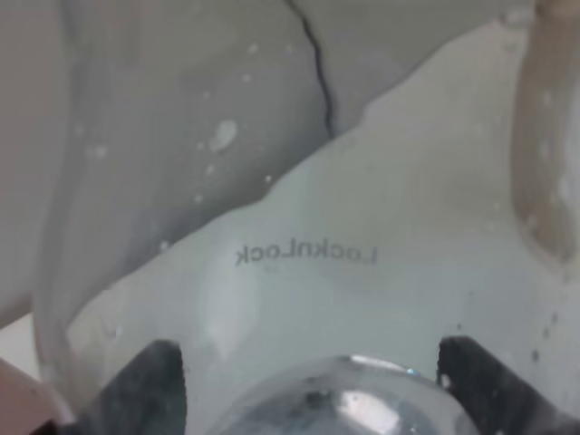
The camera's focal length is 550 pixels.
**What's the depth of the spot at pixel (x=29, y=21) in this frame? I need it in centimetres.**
Around 25.5 centimeters.

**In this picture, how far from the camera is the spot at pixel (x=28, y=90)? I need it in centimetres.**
Somewhere near 27.0 centimeters.

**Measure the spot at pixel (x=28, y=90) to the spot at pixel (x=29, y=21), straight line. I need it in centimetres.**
Straight line: 3.3 centimeters.

